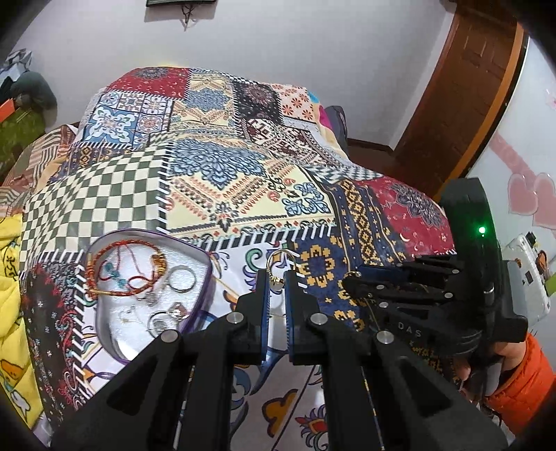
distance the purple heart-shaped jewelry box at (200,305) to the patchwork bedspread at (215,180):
5 inches
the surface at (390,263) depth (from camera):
9 inches
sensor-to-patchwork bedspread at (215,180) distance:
8 inches
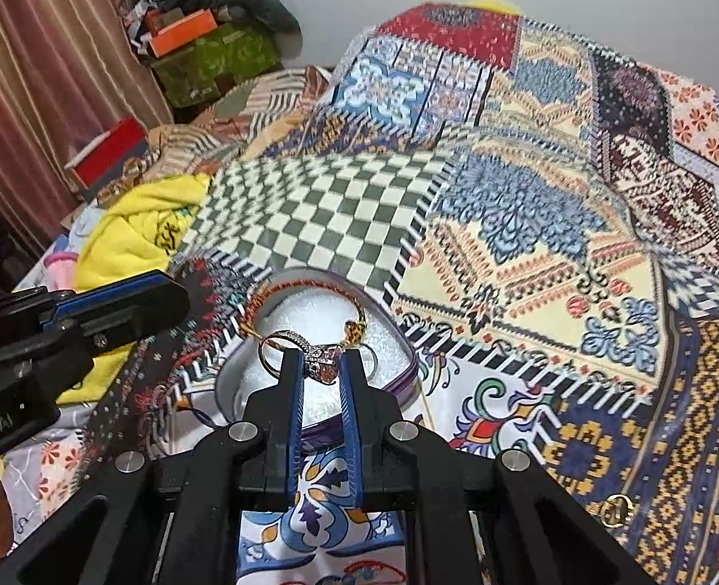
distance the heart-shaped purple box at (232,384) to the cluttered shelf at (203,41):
60 inches
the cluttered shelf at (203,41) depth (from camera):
44 inches
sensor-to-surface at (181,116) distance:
60 inches
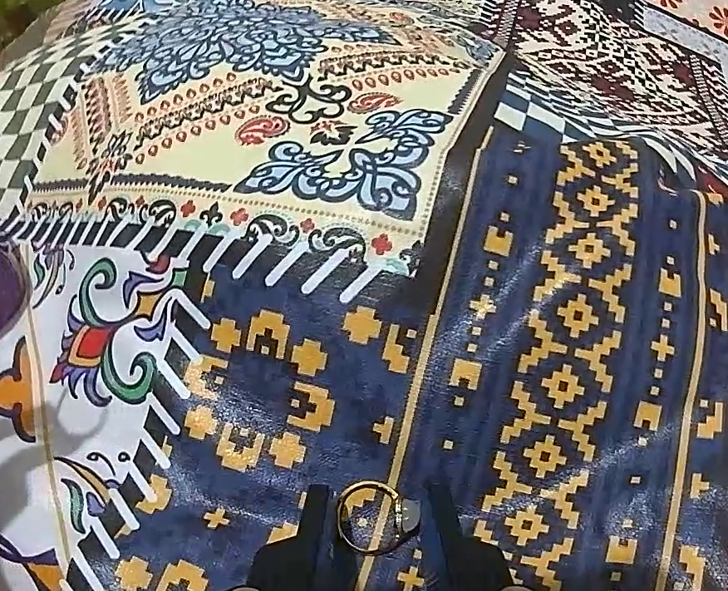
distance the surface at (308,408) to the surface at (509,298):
2 inches
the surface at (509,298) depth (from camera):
5 inches
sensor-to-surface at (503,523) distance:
4 inches
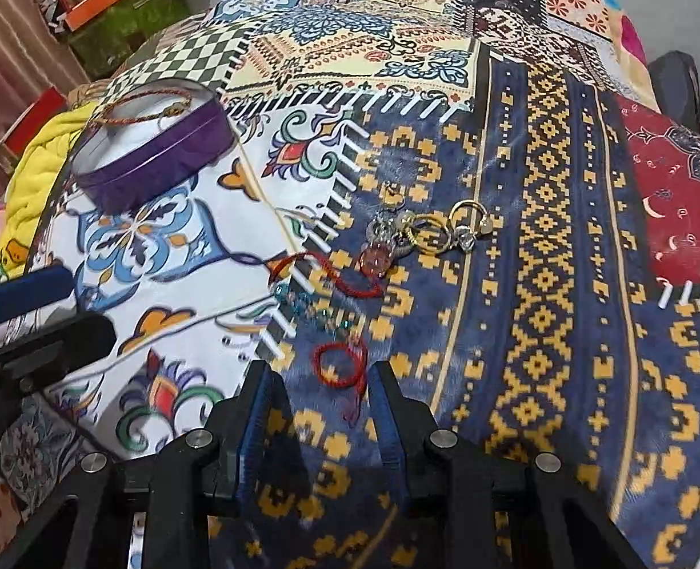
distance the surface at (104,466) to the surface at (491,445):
4 inches
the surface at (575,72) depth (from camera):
13 inches
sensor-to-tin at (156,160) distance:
6 inches
